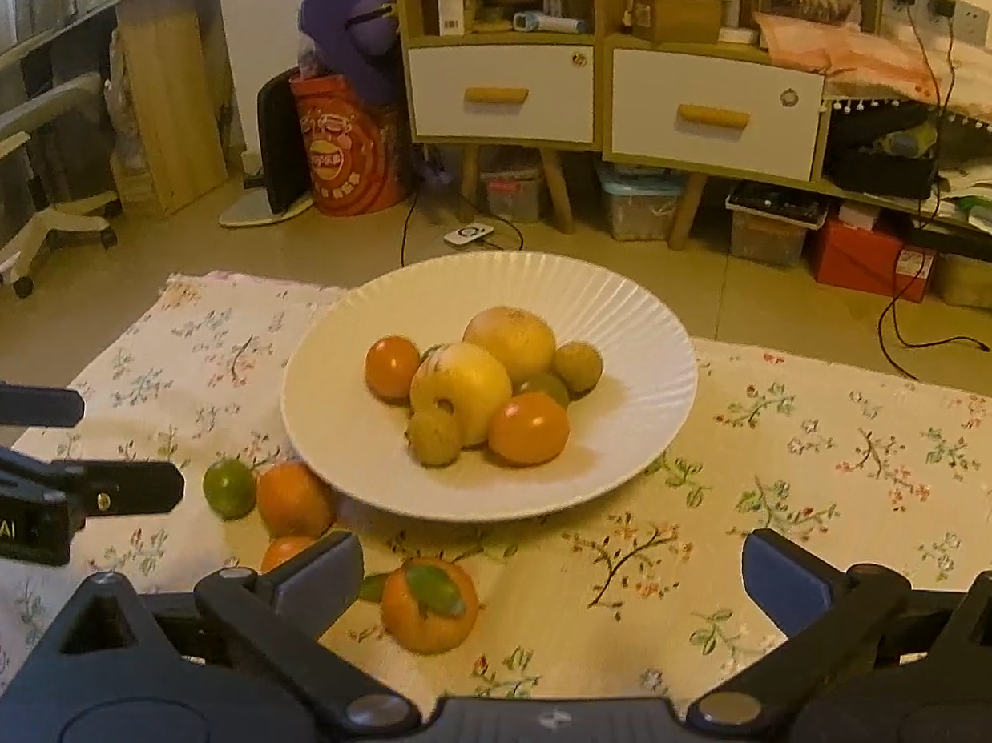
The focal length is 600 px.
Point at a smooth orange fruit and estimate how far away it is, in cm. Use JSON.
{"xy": [297, 505], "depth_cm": 24.7}
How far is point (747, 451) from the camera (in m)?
0.296
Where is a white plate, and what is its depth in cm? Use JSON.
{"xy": [346, 433], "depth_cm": 27.7}
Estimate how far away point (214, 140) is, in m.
1.540
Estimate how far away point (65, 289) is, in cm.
119.0
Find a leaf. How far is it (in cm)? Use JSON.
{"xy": [430, 585], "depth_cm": 20.8}
